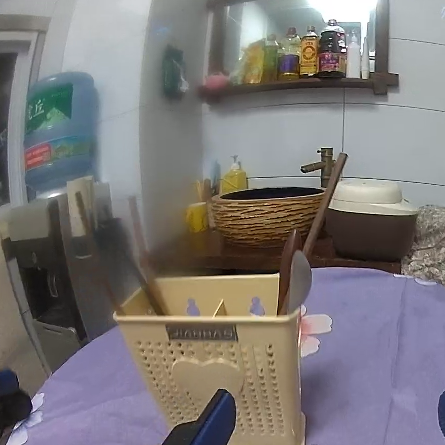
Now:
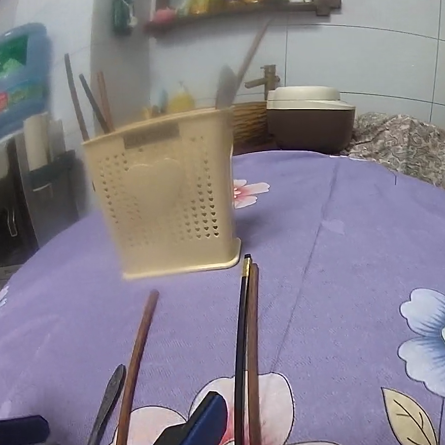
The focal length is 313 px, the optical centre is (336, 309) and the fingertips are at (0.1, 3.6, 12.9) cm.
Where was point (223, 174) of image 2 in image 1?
[291, 377]
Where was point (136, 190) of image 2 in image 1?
[187, 381]
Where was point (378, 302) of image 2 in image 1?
out of view
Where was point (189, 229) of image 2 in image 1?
[250, 424]
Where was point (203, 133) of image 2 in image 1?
[267, 341]
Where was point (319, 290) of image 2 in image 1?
out of view
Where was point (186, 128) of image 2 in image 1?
[246, 332]
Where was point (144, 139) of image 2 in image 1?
[193, 334]
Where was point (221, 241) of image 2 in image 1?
[287, 435]
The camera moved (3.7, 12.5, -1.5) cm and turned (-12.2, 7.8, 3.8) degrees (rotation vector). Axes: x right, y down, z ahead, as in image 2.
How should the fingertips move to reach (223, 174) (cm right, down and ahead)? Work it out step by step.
Match in image 1: (291, 377)
Lens distortion: too large to triangulate
Depth ~ 24.2 cm
Right of the camera ~ -9.9 cm
Down from the camera ~ -11.8 cm
From the fingertips = (right, down, depth) - fingertips = (-9.9, -11.8, 24.2) - (0.1, 3.6, 12.9) = (-10.0, -15.4, 11.3) cm
Between the fingers? no
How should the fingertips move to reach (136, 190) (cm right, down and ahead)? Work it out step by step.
Match in image 1: (187, 381)
Lens distortion: too large to triangulate
Depth ~ 22.2 cm
Right of the camera ~ -17.8 cm
Down from the camera ~ -10.6 cm
From the fingertips = (right, down, depth) - fingertips = (-17.8, -10.6, 22.2) - (0.1, 3.6, 12.9) = (-17.9, -14.2, 9.3) cm
Between the fingers? no
